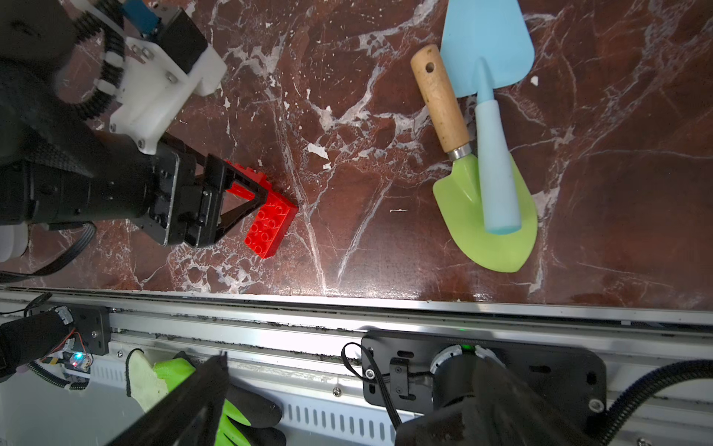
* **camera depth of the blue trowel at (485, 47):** 21 cm.
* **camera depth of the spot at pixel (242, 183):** 22 cm.
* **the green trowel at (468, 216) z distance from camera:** 22 cm.
